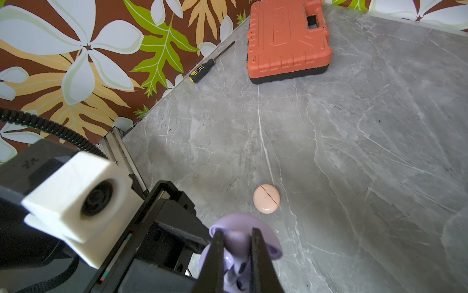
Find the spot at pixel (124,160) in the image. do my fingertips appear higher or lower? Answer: lower
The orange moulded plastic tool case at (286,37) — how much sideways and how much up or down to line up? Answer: right by 12.8 cm and up by 13.0 cm
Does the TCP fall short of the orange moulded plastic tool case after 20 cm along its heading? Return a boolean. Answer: true
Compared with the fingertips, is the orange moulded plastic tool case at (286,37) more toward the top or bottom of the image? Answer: top
